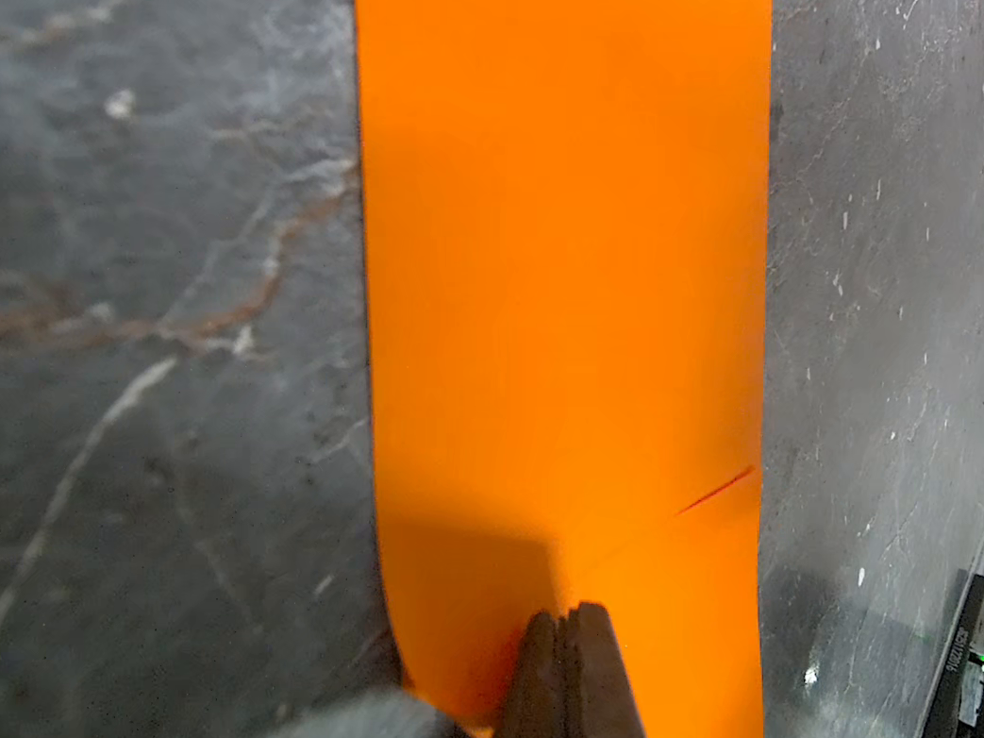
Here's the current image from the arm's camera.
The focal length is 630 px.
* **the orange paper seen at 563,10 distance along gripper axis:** 0.04 m
